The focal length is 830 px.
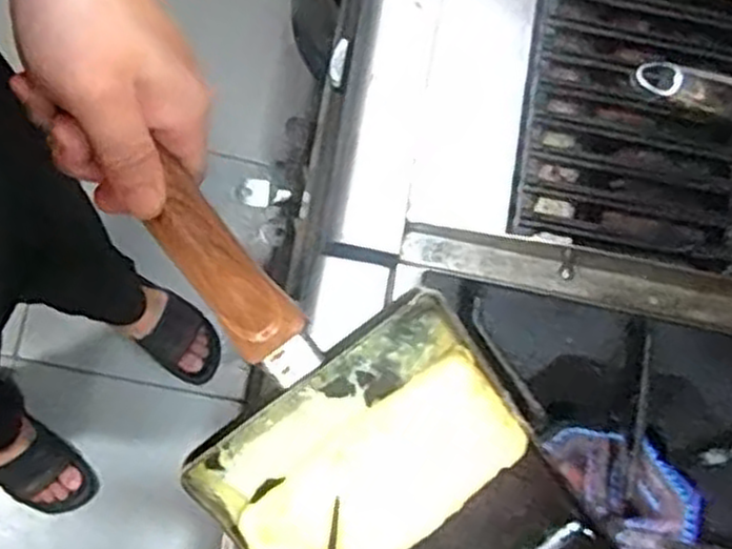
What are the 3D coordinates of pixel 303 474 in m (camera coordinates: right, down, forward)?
(-0.032, 0.104, 0.425)

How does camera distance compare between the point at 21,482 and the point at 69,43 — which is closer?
the point at 69,43

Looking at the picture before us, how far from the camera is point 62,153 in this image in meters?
0.343

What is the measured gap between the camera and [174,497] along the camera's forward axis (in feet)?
4.320

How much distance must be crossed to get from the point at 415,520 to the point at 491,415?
68mm

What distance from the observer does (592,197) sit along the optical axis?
0.598 metres

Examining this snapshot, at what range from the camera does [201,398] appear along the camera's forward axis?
1.339 meters

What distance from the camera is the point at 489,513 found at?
1.464ft

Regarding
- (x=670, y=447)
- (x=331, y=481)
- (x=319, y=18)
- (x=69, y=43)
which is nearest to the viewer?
(x=69, y=43)

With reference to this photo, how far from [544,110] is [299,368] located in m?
0.306

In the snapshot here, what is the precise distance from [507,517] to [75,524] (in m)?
1.032

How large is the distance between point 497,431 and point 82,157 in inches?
9.45

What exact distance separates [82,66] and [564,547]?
33.2cm

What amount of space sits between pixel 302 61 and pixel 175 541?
77.0cm

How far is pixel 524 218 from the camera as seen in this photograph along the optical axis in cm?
58.4

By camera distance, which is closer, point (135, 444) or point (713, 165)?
point (713, 165)

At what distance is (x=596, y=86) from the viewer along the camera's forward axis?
61.2cm

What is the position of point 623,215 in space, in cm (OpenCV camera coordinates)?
(18.5, -4.2, 60.3)

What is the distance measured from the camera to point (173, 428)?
4.390 feet

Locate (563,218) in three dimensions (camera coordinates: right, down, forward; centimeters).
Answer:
(13.8, -3.9, 58.7)

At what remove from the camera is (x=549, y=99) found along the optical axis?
610 millimetres

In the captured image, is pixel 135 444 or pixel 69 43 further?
pixel 135 444

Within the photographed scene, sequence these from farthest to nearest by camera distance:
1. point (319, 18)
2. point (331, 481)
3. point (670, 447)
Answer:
point (319, 18)
point (670, 447)
point (331, 481)
